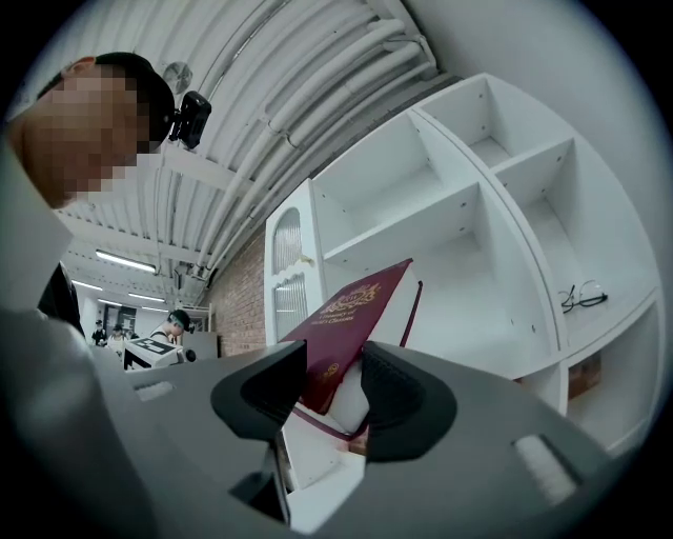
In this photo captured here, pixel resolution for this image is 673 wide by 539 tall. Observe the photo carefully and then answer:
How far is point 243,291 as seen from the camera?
1596 mm

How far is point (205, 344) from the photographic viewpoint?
1761 mm

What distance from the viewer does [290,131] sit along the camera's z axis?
0.857 metres

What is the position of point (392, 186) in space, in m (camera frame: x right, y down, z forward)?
(0.224, -0.324, 0.574)

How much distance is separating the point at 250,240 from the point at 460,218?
1982 millimetres

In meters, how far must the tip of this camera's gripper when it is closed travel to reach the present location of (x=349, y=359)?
0.021

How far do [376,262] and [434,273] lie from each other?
182 mm

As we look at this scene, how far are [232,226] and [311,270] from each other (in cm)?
161.4

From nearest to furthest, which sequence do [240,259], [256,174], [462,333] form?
[462,333] → [256,174] → [240,259]

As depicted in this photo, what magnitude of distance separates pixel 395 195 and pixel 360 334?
59.6 cm

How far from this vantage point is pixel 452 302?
389 millimetres

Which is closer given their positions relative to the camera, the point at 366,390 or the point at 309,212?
the point at 366,390

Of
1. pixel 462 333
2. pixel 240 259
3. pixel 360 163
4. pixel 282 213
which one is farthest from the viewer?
pixel 240 259

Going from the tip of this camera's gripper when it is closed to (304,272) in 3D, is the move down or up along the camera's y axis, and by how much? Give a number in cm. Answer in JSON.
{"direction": "up", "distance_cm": 4.2}

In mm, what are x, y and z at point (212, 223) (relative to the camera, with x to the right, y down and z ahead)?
(-1341, -483, 1441)

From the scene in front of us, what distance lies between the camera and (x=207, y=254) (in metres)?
2.110

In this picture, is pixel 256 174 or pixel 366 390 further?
pixel 256 174

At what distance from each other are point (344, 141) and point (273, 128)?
488mm

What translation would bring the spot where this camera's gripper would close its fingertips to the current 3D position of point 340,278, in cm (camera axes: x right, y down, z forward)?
(1.7, -2.4, 33.4)

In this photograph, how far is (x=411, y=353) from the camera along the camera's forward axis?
0.074 meters

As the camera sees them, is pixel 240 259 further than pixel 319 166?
Yes

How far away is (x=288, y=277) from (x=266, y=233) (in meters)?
0.303

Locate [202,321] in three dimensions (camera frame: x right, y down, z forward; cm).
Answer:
(-321.1, 128.3, 304.0)

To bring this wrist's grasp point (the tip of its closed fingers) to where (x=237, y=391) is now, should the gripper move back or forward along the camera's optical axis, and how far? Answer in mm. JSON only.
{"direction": "back", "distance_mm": 63}

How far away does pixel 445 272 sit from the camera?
418mm

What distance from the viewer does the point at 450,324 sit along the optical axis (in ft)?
1.250

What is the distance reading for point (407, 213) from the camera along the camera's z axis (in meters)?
0.288
